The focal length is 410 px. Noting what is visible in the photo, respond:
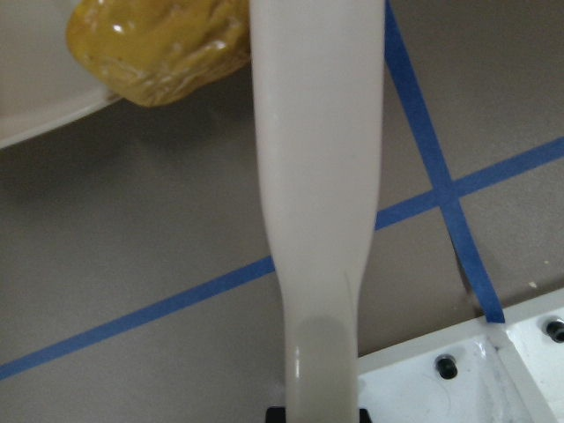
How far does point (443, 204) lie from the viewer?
0.692ft

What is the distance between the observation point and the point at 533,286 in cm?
22.5

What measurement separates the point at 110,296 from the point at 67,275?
28 mm

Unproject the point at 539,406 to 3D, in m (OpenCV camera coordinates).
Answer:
(0.120, 0.092, 0.189)

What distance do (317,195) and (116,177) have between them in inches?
5.72

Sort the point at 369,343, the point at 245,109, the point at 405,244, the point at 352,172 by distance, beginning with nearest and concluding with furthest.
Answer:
1. the point at 352,172
2. the point at 245,109
3. the point at 405,244
4. the point at 369,343

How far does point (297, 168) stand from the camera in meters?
0.111

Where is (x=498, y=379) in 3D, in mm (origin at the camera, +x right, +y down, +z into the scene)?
(122, 96, 230)

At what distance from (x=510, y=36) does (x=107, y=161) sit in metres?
0.203

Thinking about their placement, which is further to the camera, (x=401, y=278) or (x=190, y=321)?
(x=190, y=321)

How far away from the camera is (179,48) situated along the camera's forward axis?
147mm

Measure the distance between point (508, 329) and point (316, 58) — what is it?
194mm

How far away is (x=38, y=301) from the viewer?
251 mm

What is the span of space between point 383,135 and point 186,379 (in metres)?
0.197

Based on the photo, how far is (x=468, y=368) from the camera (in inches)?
9.16

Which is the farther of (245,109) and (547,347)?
(547,347)

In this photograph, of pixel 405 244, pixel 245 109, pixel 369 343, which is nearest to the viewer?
pixel 245 109

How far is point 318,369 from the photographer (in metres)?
0.117

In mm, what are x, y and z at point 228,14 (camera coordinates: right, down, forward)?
(-19, -69, 144)

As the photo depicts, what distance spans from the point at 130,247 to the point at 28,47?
0.112m

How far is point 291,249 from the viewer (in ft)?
0.376

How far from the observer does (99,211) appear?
22.5 cm

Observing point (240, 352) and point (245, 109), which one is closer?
point (245, 109)
